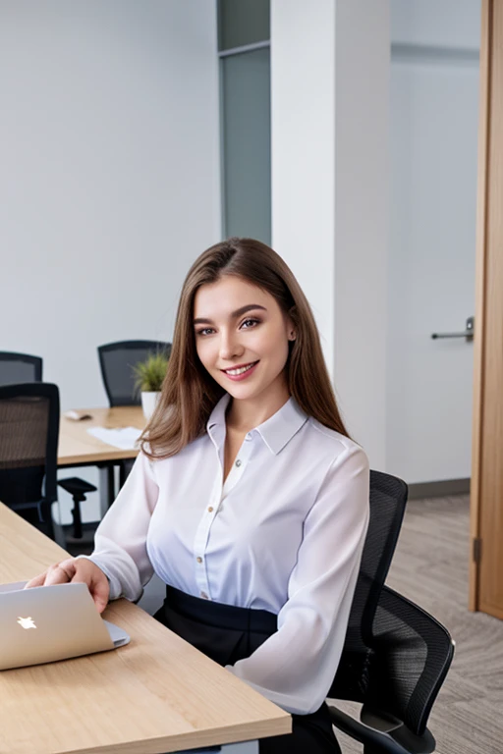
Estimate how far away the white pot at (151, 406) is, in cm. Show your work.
Opposite edges: (148, 391), (148, 422)
True size: about 13.5 cm
Size in the image = 422 - 391 = 31 px
Focal length: about 980 px
Depth = focal length * true size / size in the image = 980 * 13.5 / 31 = 426.8 cm
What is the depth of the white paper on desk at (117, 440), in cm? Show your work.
Opposite edges: (87, 432), (142, 432)
True size: about 22.9 cm
Size in the image = 142 - 87 = 55 px
Depth = focal length * true size / size in the image = 980 * 22.9 / 55 = 408.0 cm
